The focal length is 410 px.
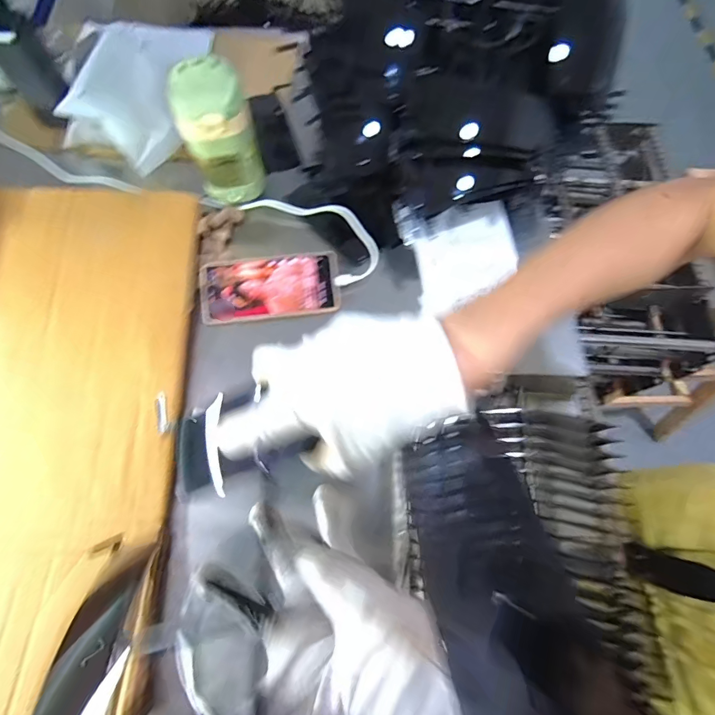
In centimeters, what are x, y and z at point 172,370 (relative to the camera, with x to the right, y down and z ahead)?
(-20.6, 1.5, 45.8)

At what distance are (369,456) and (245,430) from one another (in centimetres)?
8.1

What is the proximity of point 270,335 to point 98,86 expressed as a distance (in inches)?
15.49

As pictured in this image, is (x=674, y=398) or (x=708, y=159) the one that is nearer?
(x=674, y=398)

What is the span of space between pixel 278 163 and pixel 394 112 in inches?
12.55

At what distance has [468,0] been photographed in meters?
0.43

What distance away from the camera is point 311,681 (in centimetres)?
17.4

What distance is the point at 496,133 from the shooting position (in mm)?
538

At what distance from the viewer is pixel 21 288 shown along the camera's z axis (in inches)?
18.73

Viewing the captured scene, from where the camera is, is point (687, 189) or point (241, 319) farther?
point (241, 319)

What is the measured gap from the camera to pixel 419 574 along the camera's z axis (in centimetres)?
26.6

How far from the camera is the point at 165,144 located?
1.798 ft

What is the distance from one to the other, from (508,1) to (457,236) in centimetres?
24.4

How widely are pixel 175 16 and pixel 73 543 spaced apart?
183.3cm

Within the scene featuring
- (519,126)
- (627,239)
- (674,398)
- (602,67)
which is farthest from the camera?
(674,398)

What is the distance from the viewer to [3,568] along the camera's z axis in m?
0.39

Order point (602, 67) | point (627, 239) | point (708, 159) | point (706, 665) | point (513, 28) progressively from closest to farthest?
point (627, 239) → point (706, 665) → point (513, 28) → point (602, 67) → point (708, 159)

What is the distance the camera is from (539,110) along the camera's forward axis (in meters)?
0.49

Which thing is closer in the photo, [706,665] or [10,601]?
[706,665]

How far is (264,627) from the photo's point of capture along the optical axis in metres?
0.21

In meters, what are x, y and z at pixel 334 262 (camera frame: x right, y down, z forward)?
(-0.029, -0.117, 0.509)

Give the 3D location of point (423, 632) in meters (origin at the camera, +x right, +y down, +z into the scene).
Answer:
(0.028, 0.116, 0.173)

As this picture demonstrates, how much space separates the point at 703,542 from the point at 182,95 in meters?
0.65
